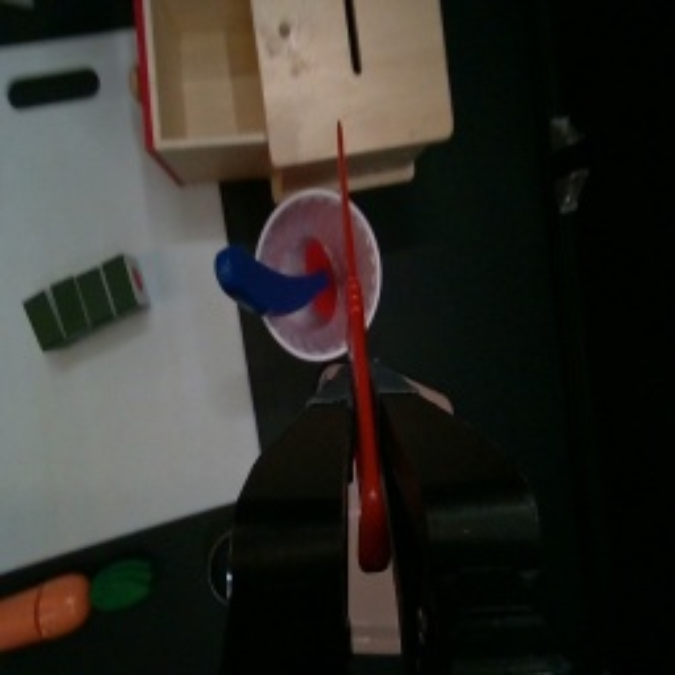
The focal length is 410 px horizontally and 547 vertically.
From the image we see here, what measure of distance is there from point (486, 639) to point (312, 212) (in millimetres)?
314

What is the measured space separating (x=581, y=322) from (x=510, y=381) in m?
0.098

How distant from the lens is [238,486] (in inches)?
16.94

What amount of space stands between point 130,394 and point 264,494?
15.47 inches

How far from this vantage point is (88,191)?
404 mm

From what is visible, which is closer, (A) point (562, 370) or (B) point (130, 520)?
(B) point (130, 520)

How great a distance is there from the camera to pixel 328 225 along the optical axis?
0.373 metres

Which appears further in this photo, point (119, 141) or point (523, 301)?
point (523, 301)

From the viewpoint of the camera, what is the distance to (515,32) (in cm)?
47.2

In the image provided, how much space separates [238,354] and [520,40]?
1.371 ft

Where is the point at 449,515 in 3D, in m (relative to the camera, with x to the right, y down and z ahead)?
(0.019, 0.023, 0.071)

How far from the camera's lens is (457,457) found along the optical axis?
83 millimetres

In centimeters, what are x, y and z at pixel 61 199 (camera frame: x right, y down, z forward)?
(-27.3, -10.2, 40.0)

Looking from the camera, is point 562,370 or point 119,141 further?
point 562,370

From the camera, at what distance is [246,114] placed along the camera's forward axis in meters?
0.422

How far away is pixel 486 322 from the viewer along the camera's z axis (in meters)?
0.472

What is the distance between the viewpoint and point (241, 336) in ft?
1.409
